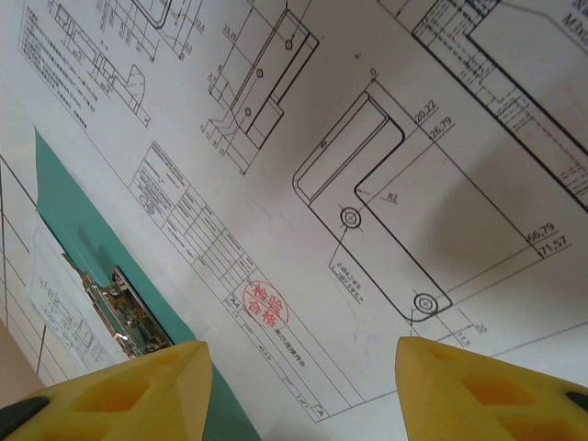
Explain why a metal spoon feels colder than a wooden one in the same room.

Metal conducts heat away from your hand faster than wood does, so it feels colder even at the same temperature.

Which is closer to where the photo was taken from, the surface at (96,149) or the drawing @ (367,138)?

the drawing @ (367,138)

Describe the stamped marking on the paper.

It is a round red stamp with Chinese characters inside it.

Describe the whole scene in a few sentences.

A large sheet of white paper printed with technical drawings of mechanical parts, with dimensions and a table, fills most of the view. Along the left is a green edge with a shiny metal clip, like that of a clipboard, and another printed sheet lies beyond it. Two yellow gripper fingers reach in from the bottom of the picture.

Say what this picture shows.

It shows a gripper's yellow fingers over a printed engineering drawing, with a green board and a metal clip at the left.

